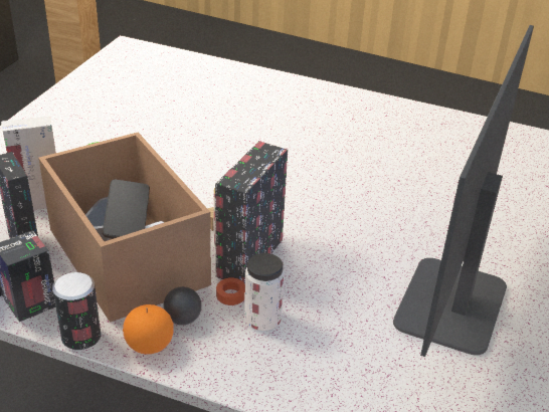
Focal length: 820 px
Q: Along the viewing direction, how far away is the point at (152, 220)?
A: 1.66 m
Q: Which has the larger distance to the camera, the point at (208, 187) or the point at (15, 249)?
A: the point at (208, 187)
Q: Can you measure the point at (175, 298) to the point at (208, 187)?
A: 0.43 m
